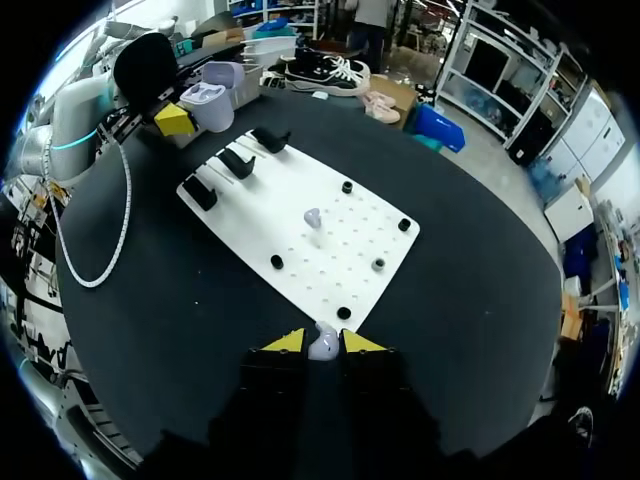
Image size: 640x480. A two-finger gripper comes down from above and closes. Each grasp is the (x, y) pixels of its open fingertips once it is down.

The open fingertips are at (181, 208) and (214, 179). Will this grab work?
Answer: Yes

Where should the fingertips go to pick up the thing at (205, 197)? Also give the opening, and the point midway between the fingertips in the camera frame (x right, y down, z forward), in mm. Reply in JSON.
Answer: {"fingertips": [[190, 209], [214, 185]], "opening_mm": 44, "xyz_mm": [-155, -68, 229]}

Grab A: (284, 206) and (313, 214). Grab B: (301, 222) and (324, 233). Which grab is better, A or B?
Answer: B

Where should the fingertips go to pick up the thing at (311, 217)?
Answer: [[297, 222], [328, 232]]

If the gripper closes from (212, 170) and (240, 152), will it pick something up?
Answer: Yes

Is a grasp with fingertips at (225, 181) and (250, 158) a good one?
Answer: Yes

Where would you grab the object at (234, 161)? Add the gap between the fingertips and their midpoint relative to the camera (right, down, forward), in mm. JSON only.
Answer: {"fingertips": [[221, 187], [257, 156]], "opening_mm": 66, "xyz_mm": [-110, -104, 244]}

